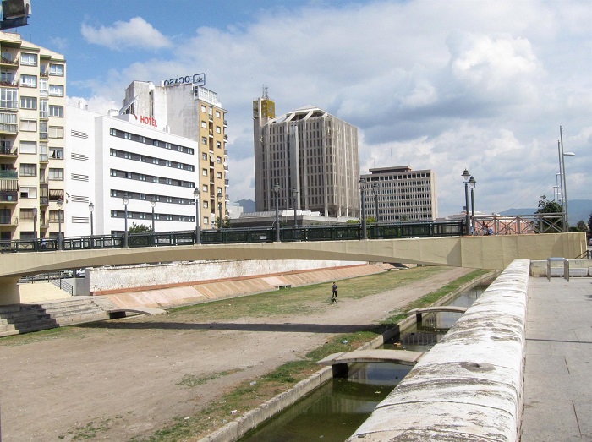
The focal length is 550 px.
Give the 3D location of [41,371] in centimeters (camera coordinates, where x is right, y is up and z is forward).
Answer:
(-1029, -610, 2222)

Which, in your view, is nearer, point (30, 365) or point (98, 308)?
point (30, 365)

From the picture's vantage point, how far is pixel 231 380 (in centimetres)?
1889

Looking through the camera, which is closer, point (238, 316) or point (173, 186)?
point (238, 316)

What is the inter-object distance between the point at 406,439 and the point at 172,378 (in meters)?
18.0

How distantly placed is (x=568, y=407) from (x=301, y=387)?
13.0 m

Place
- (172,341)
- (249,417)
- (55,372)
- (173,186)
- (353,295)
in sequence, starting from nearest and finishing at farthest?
(249,417) → (55,372) → (172,341) → (353,295) → (173,186)

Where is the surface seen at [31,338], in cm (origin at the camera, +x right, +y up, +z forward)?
(-1488, -662, 3089)

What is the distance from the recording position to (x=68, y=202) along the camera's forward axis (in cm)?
5962

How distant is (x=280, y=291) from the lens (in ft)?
185

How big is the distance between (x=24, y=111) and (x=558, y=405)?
5888 cm

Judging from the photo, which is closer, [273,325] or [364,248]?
[364,248]

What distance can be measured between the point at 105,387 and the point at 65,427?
4498mm

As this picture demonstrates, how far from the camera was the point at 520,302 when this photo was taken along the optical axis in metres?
9.02

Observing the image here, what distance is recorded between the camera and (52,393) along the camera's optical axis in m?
18.5

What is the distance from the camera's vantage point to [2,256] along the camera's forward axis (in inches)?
1246

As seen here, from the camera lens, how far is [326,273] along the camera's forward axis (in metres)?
73.1

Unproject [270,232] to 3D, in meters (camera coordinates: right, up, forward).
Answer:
(-1.27, -0.58, 27.00)

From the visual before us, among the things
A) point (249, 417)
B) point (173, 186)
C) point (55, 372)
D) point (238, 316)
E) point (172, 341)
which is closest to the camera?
point (249, 417)

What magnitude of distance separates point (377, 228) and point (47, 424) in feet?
49.6

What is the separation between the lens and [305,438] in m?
14.3

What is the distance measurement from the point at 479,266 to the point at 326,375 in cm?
788

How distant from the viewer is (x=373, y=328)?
28.3 meters
